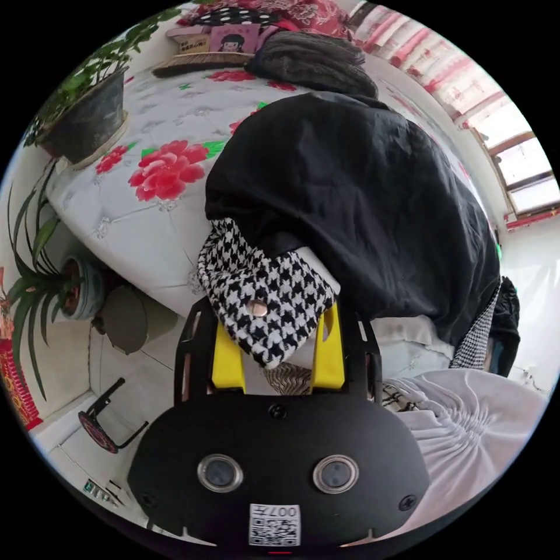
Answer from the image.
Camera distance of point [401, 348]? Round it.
22 cm
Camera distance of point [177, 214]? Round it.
16 cm
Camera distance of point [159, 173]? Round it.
16 cm
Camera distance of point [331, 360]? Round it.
7 cm
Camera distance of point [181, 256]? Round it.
16 cm
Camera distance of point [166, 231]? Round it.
16 cm
